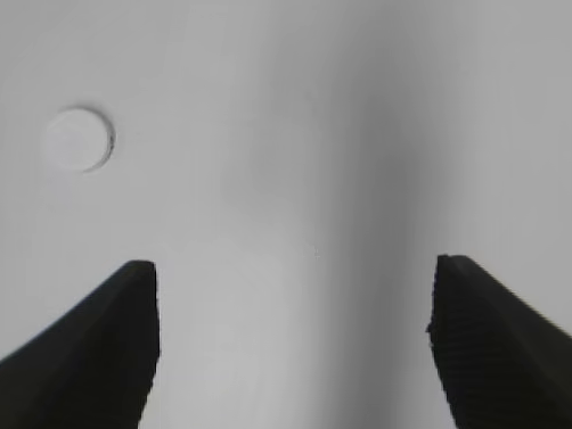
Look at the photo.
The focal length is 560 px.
### Compute the norm of the vector from pixel <385, 346> to pixel <506, 35>. Give it in centimeters.
21.1 cm

### Compute the norm of the vector from pixel <566, 171> to pixel <352, 58>. Give it in centimeters.
15.3 cm

### Compute the norm of the vector from pixel <474, 90> to pixel <536, 48>. Give it in centimeters.
4.7 cm

### Does the gap between the lens and pixel <385, 346> exceed 20 cm?
yep

### the depth at pixel <201, 201>? Give it in centimeters.
35.5 cm

### Please report the distance between the lens and pixel <566, 171>. Give it in centimeters.
34.9 cm

